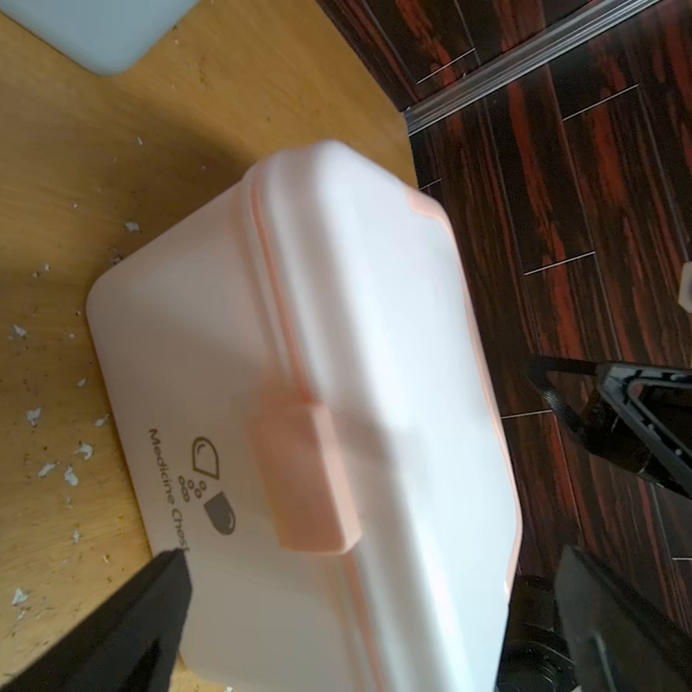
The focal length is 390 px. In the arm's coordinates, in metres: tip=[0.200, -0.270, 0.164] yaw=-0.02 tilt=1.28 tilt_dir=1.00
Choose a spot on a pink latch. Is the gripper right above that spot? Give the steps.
Pink latch: at (304, 478)
Spot straight below the gripper: (49, 570)
Error right in the image ≈ 0.012 m
Error up in the image ≈ 0.025 m
Image right, in the arm's axes = (cos(yaw), sin(yaw)) = (cos(-0.02), sin(-0.02)) = (1.000, -0.020)
Image up, in the arm's axes = (-sin(yaw), cos(yaw)) = (0.020, 1.000)
Move = error right × image right + error up × image up = 0.012 × (1.000, -0.020) + 0.025 × (0.020, 1.000) = (0.013, 0.025) m
New position = tip + move = (0.200, -0.270) + (0.013, 0.025) = (0.213, -0.245) m
Distance to move = √(0.013² + 0.025²) = 0.028 m
Lined up (within 0.02 m)? 0.028 ≥ 0.02, so no
